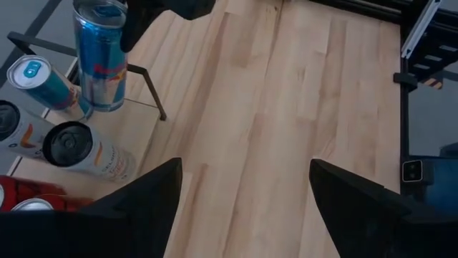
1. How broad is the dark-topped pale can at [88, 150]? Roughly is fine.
I'd say 2 in.
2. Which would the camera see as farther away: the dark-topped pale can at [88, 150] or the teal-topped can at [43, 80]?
The teal-topped can.
